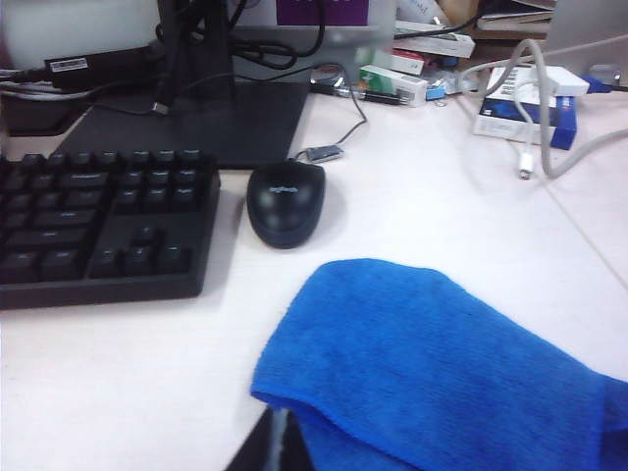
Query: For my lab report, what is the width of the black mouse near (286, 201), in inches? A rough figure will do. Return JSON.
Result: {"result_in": 2}
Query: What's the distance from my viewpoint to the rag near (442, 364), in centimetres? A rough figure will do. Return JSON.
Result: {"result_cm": 22}
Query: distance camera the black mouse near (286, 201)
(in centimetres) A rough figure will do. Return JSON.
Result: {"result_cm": 32}
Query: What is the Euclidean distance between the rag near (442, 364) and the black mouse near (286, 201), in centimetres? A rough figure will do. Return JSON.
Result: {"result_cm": 16}
